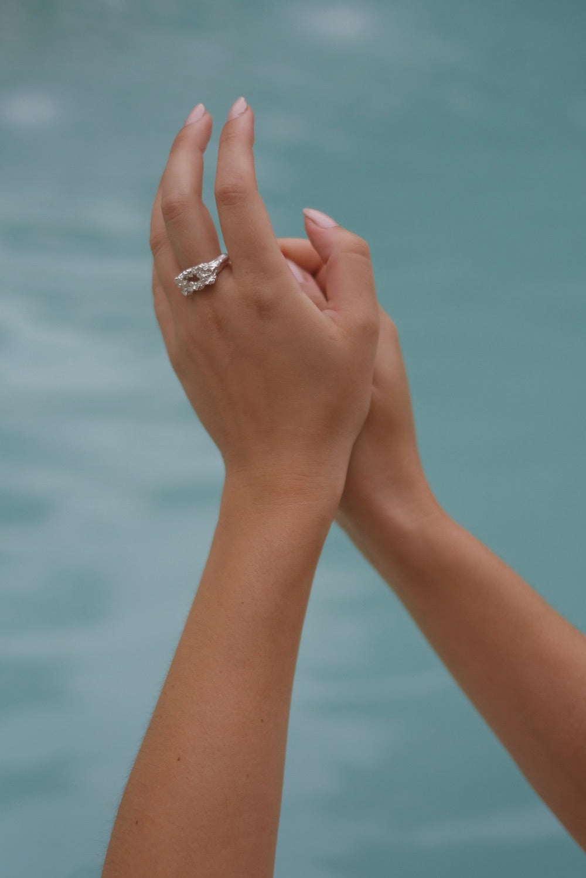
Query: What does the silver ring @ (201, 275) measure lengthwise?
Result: Around 0.022 meters
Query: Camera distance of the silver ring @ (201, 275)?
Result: Around 0.534 meters
